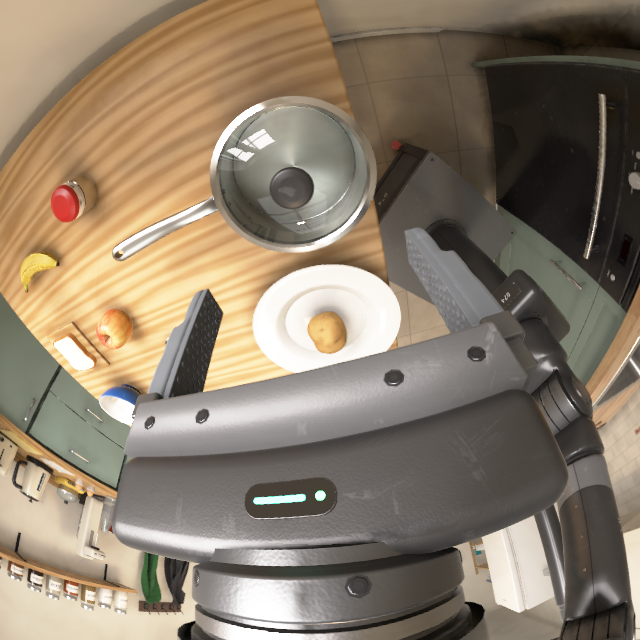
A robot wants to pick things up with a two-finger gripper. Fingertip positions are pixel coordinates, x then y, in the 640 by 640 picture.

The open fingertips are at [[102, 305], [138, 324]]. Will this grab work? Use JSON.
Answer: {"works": false, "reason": "misses"}

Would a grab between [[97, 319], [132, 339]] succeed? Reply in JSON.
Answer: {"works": true}

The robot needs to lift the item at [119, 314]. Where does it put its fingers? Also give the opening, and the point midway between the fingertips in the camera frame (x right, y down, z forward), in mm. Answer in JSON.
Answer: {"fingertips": [[97, 315], [132, 340]], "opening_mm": 90, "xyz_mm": [-402, 16, 461]}

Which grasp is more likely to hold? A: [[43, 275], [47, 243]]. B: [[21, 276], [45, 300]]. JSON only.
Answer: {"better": "A", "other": "off_balance"}

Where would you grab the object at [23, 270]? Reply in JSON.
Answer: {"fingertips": [[27, 250], [42, 273]]}

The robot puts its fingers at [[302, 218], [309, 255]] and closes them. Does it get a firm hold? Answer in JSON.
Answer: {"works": true}

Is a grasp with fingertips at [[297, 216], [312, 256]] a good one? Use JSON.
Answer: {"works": true}

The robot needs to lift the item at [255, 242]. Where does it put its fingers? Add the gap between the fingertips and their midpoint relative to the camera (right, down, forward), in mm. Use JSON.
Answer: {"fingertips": [[350, 180], [378, 184]], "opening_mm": 34, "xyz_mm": [52, -161, 306]}

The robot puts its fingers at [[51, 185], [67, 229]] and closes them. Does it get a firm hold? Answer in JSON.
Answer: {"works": false, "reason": "slips"}

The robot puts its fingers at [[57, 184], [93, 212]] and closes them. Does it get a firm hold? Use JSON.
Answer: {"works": true}

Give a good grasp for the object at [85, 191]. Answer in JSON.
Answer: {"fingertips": [[65, 175], [83, 220]]}

